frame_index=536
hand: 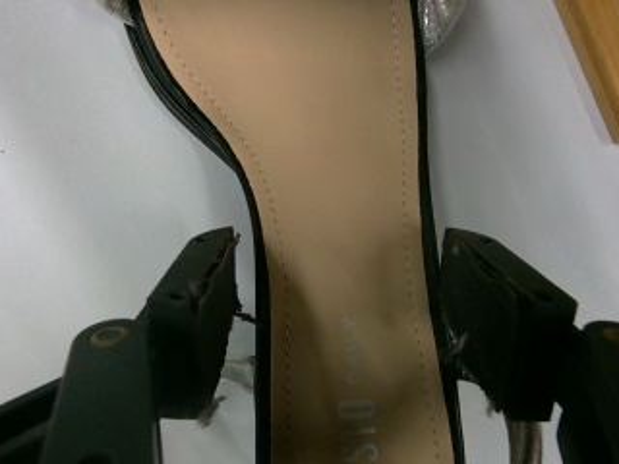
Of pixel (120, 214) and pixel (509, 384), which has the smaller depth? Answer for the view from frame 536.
pixel (509, 384)

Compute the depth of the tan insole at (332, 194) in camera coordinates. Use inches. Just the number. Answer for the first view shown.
4.5

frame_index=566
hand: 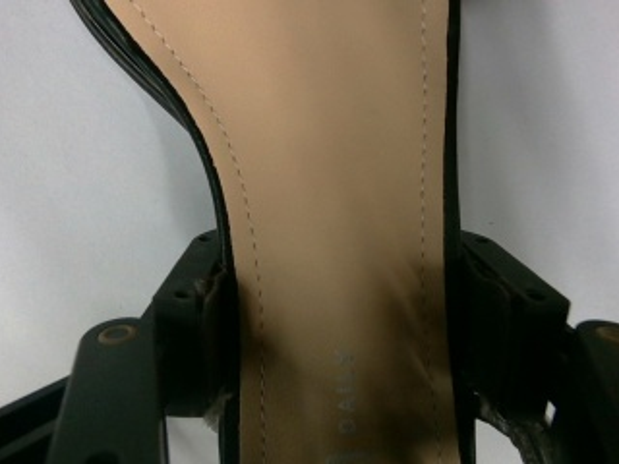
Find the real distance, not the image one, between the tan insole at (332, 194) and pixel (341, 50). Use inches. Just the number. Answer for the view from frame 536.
1.6

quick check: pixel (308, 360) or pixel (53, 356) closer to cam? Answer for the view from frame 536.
pixel (308, 360)

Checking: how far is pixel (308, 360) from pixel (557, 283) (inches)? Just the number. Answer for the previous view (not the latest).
4.1

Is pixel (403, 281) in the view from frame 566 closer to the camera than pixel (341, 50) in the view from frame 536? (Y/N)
Y

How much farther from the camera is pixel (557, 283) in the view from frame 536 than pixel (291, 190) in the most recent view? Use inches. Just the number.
3.2

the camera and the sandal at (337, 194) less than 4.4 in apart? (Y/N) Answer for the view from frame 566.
Y

